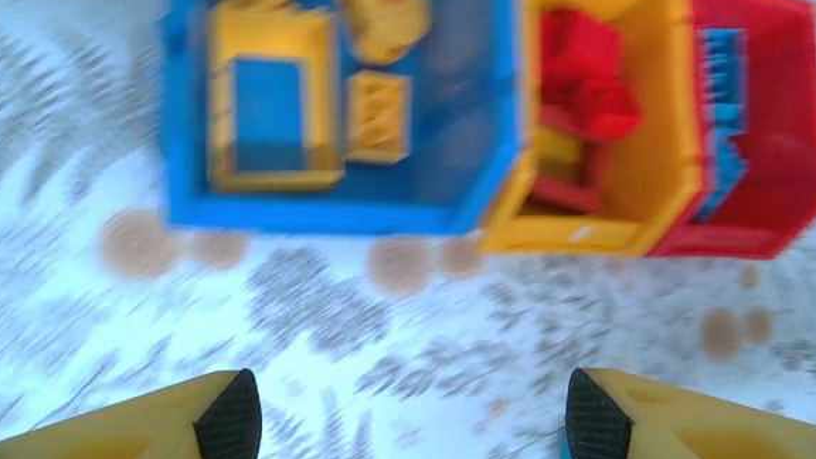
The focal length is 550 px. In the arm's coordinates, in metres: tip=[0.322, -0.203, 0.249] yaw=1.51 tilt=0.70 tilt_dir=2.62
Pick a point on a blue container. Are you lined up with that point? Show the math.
Blue container: pixel (490, 65)
Where the gripper would land, going straight down: (264, 321)
Offset right in the image ≈ 0.090 m
Offset up in the image ≈ 0.121 m
Image right, in the arm's axes = (cos(yaw), sin(yaw)) = (cos(1.51), sin(1.51)) = (0.061, 0.998)
Image up, in the arm's axes = (-sin(yaw), cos(yaw)) = (-0.998, 0.061)
Move = offset right * image right + offset up * image up = 0.090 * (0.061, 0.998) + 0.121 * (-0.998, 0.061) = (-0.115, 0.097) m
New position = tip + move = (0.322, -0.203) + (-0.115, 0.097) = (0.207, -0.106) m
Length of the move = sqrt((-0.115)^2 + 0.097^2) = 0.150 m
Lined up (within 0.02 m)? 0.150 >= 0.02, so no
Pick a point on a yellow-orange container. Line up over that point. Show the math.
Yellow-orange container: pixel (653, 101)
Where the gripper would land, going straight down: (264, 321)
Offset right in the image ≈ 0.228 m
Offset up in the image ≈ 0.130 m
Image right, in the arm's axes = (cos(yaw), sin(yaw)) = (cos(1.51), sin(1.51)) = (0.061, 0.998)
Image up, in the arm's axes = (-sin(yaw), cos(yaw)) = (-0.998, 0.061)
Move = offset right * image right + offset up * image up = 0.228 * (0.061, 0.998) + 0.130 * (-0.998, 0.061) = (-0.116, 0.235) m
New position = tip + move = (0.322, -0.203) + (-0.116, 0.235) = (0.206, 0.032) m
Length of the move = sqrt((-0.116)^2 + 0.235^2) = 0.262 m
Lined up before the move (within 0.02 m)? 0.262 >= 0.02, so no
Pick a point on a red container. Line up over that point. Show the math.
Red container: pixel (781, 156)
Where the gripper would land, going straight down: (264, 321)
Offset right in the image ≈ 0.350 m
Offset up in the image ≈ 0.104 m
Image right, in the arm's axes = (cos(yaw), sin(yaw)) = (cos(1.51), sin(1.51)) = (0.061, 0.998)
Image up, in the arm's axes = (-sin(yaw), cos(yaw)) = (-0.998, 0.061)
Move = offset right * image right + offset up * image up = 0.350 * (0.061, 0.998) + 0.104 * (-0.998, 0.061) = (-0.082, 0.356) m
New position = tip + move = (0.322, -0.203) + (-0.082, 0.356) = (0.240, 0.153) m
Length of the move = sqrt((-0.082)^2 + 0.356^2) = 0.365 m
Lined up before the move (within 0.02 m)? 0.365 >= 0.02, so no
